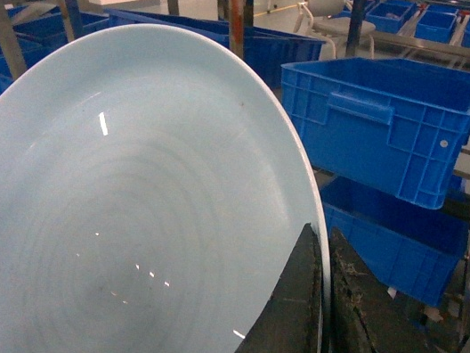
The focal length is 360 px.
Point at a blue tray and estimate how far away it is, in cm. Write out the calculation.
Position in the image: (384, 125)
Opposite edges: (282, 81), (462, 144)
Size in pixels = √((462 − 282)² + (144 − 81)²) = 191 px
True size ≈ 31.4 cm
Distance = focal length × true size ÷ size in pixels = 360 × 31.4 ÷ 191 = 59.2 cm
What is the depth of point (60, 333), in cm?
12.7
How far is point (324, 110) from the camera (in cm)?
61.1
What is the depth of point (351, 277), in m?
0.077
